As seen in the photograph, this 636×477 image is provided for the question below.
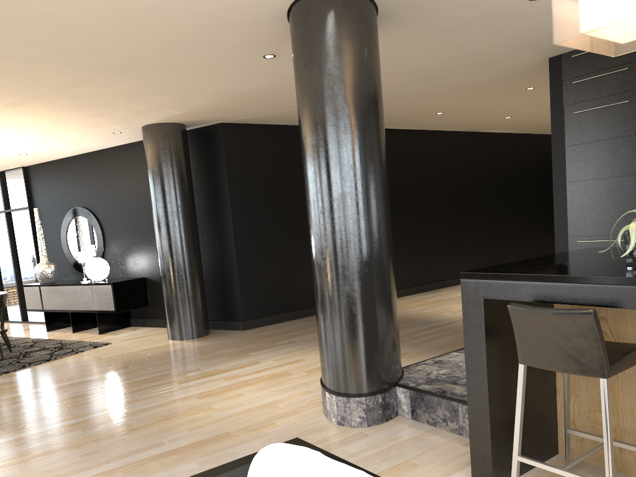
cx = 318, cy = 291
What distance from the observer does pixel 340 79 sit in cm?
334

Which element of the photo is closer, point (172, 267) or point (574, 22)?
point (574, 22)

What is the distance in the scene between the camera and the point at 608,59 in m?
4.86

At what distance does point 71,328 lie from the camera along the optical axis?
8.93 metres

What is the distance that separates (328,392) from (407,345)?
7.27 feet

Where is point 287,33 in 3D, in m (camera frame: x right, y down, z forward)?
(-0.22, -1.87, 3.97)

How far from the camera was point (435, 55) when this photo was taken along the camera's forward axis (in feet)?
16.0

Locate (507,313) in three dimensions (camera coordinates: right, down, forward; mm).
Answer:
(913, 108, 2646)

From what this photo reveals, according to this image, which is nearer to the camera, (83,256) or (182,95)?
(182,95)

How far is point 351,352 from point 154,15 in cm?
247

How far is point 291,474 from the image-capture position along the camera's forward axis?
4.29 feet

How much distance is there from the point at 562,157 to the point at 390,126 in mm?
3712

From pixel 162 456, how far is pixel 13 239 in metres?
8.10

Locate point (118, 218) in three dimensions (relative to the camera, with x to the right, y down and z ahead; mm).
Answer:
(-3029, -1107, 8343)

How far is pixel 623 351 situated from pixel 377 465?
1.42m

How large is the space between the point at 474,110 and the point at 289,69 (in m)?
3.94

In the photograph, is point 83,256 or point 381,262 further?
point 83,256

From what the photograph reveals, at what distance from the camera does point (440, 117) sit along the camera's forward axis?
815cm

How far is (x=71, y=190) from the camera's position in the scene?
8829 mm

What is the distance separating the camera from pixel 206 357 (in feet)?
19.7

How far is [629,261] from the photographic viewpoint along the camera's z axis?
2.22 meters

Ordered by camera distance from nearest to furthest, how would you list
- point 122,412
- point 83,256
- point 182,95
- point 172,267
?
point 122,412, point 182,95, point 172,267, point 83,256

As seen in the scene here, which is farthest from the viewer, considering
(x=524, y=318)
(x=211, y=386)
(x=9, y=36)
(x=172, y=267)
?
(x=172, y=267)
